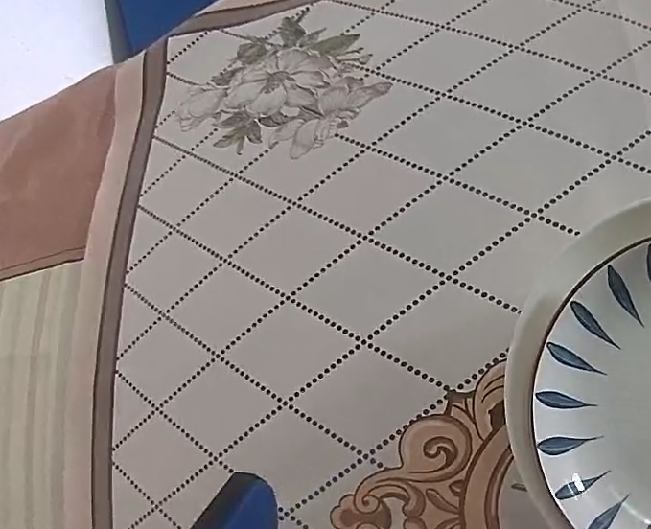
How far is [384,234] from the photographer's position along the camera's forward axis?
36.2 centimetres

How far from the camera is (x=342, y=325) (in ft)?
1.155

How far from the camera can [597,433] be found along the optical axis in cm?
24.8

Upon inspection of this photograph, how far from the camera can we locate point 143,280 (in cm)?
43.7

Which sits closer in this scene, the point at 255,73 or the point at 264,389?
the point at 264,389

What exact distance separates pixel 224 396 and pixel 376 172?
0.173 metres

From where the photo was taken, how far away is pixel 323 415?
33.7cm

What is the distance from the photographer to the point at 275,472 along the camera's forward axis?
1.107 ft

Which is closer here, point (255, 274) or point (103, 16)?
point (255, 274)

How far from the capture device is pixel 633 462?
0.238 m

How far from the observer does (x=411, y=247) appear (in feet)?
1.151

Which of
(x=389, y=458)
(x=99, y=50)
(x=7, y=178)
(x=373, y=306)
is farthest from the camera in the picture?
(x=99, y=50)

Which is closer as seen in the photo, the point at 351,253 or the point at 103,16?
the point at 351,253

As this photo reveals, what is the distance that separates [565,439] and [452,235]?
0.142 m

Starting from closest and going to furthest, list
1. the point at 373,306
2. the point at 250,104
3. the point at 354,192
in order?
the point at 373,306 → the point at 354,192 → the point at 250,104

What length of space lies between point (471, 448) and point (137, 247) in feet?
0.974

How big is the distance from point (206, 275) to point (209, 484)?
0.461 feet

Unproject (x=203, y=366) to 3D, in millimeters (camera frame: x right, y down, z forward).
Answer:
(-83, 65, 385)

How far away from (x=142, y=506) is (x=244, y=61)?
0.351m

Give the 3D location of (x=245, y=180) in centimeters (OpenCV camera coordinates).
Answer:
(-6.0, -6.0, 42.6)

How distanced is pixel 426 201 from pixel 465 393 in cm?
12.1

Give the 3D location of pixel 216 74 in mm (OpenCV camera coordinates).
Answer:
(-101, -162, 488)

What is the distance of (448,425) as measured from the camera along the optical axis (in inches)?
11.98
